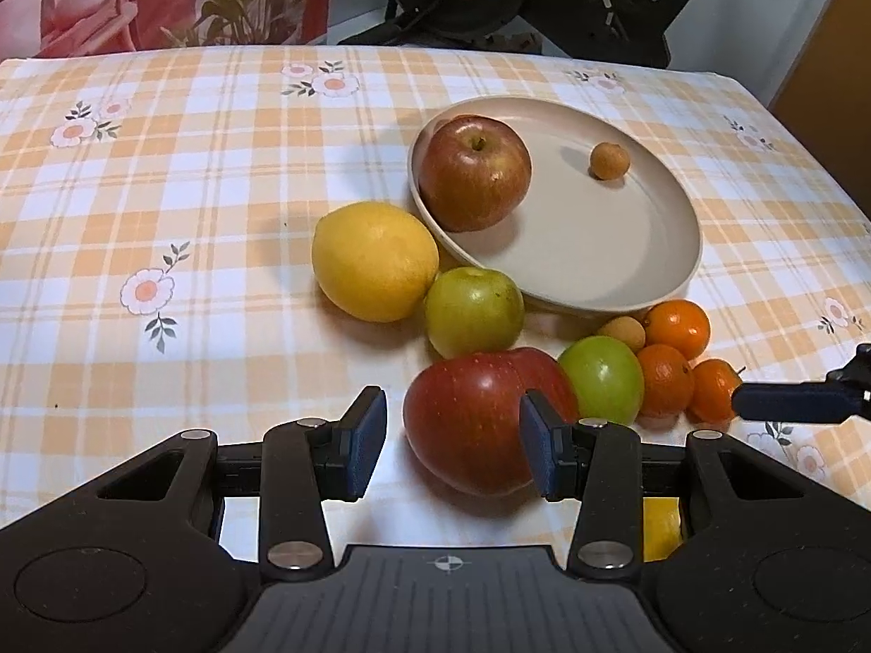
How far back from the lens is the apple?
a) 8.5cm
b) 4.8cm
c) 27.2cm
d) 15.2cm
c) 27.2cm
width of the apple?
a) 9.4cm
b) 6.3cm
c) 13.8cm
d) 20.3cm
b) 6.3cm
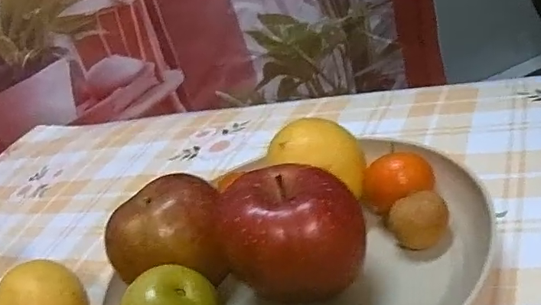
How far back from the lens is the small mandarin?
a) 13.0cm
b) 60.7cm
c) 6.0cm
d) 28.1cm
d) 28.1cm
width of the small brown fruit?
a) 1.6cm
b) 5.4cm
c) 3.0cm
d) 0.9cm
c) 3.0cm
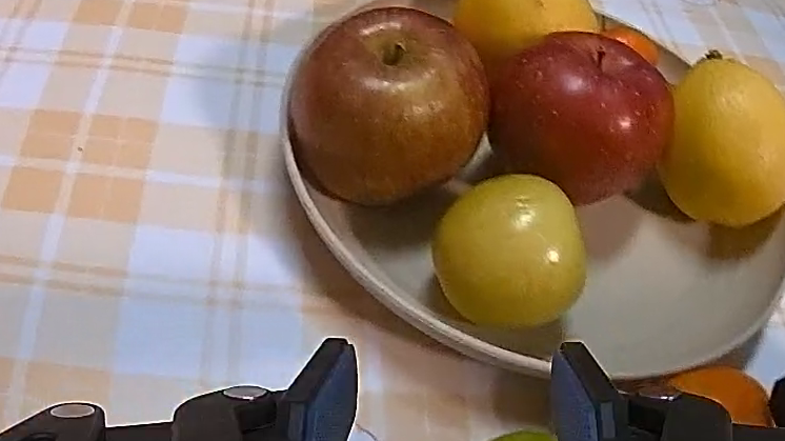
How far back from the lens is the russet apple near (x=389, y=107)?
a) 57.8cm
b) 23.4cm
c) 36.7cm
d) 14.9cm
b) 23.4cm
